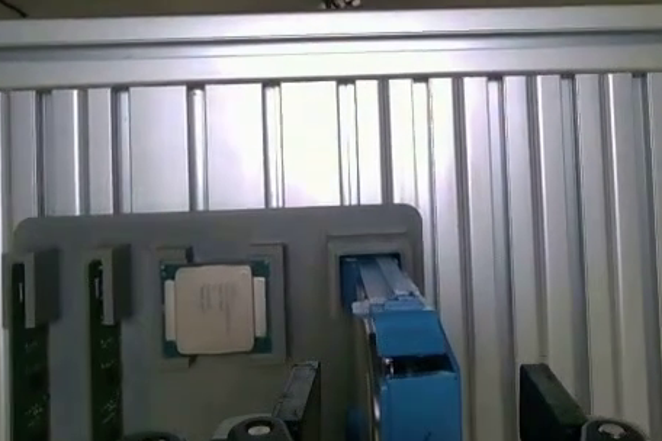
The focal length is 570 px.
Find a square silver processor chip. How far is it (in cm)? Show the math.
Pixel: (206, 299)
Opposite edges: (164, 311), (252, 308)
Span in the image = √((252 - 164)² + (311 - 308)²) = 88 px
Physical span ≈ 4.2 cm
Distance = focal length · physical span / span in the image = 570 · 4.2 / 88 = 27.2 cm
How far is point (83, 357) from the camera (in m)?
0.278
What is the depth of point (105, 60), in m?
0.298
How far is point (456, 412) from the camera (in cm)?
13.8
